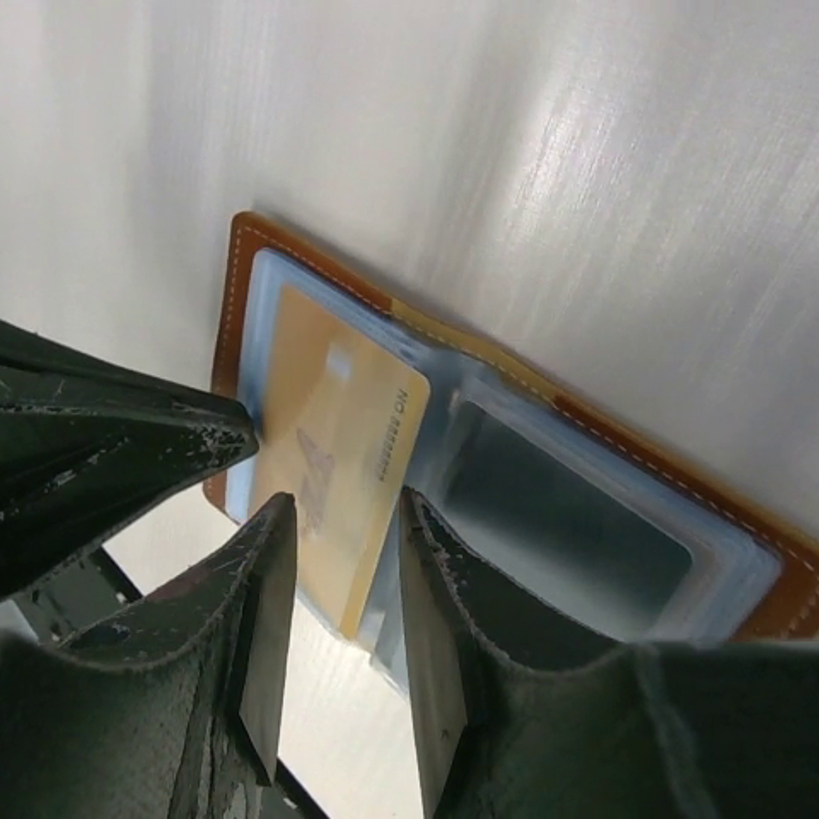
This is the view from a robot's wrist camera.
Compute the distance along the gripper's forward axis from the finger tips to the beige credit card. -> 3 cm
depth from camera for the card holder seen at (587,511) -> 13 cm
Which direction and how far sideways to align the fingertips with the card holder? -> 5 cm to the right
